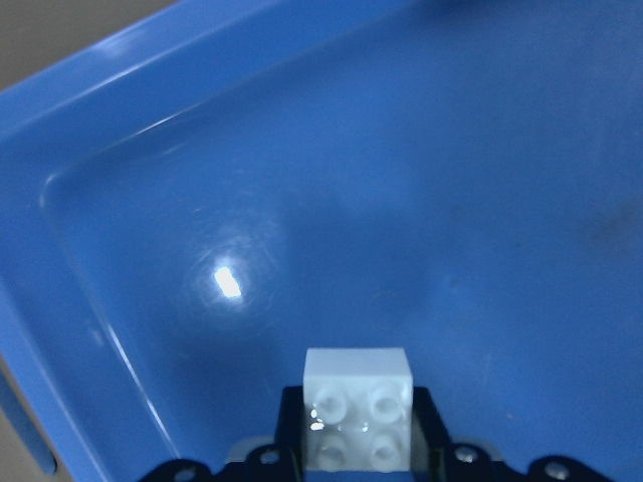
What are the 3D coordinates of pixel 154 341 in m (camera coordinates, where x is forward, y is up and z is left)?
(0.205, -0.043, 0.075)

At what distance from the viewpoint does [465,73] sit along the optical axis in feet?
0.59

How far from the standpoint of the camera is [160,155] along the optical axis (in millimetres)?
190

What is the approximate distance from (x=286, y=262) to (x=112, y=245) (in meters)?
0.07

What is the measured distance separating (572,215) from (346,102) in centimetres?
10.1

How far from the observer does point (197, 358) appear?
0.20 meters

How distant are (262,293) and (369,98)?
0.298ft

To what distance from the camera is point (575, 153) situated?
0.599ft

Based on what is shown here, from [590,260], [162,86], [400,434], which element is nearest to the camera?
[400,434]

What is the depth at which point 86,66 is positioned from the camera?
0.16m

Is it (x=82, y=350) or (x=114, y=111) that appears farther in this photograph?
(x=82, y=350)

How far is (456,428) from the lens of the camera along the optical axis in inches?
8.06

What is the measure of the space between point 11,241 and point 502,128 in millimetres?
198

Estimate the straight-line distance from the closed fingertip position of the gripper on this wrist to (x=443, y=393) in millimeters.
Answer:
58

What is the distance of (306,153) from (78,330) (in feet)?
0.40

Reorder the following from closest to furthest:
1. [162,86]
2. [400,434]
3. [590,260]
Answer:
[400,434], [162,86], [590,260]

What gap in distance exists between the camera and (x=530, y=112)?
18.1cm

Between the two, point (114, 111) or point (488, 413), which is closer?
point (114, 111)

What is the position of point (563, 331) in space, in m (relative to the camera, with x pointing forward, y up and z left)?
(0.195, -0.037, -0.100)

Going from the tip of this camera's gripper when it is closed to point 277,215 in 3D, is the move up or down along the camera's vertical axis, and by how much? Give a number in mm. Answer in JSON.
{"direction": "up", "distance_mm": 69}

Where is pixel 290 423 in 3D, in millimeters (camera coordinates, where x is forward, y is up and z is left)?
(131, -51, 9)

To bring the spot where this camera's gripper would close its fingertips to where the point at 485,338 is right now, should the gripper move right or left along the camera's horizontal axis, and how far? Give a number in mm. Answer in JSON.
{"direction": "right", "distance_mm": 56}

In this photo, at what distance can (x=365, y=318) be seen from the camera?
0.20 m

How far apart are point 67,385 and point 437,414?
142mm

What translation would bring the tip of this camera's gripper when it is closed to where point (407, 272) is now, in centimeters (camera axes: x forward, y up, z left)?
(3.4, 4.5, -2.2)

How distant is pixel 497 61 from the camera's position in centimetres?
17.8

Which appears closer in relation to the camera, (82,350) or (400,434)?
(400,434)
